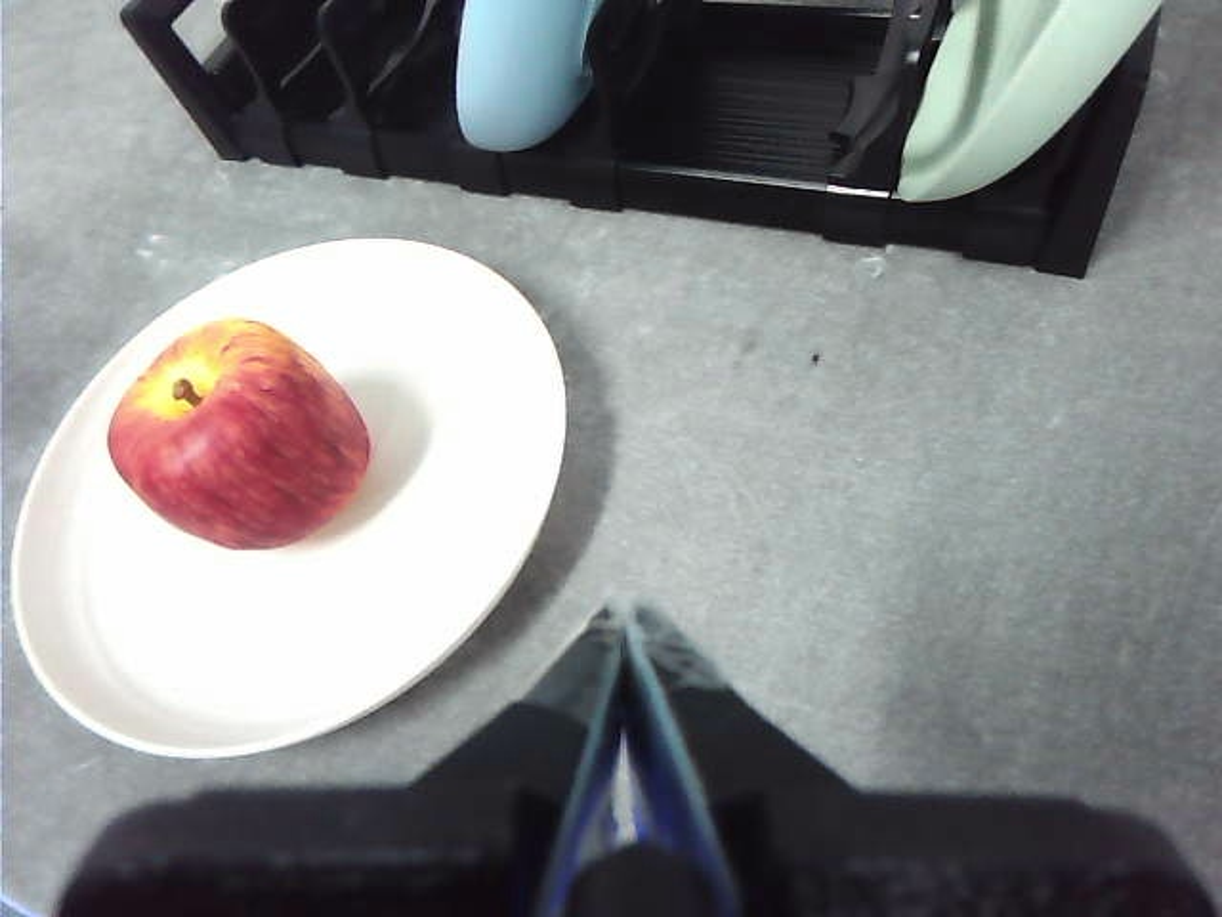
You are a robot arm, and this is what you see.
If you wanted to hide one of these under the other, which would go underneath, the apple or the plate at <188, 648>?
The apple
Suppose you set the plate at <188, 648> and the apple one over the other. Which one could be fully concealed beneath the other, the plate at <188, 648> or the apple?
The apple
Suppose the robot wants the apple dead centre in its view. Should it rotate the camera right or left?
Left
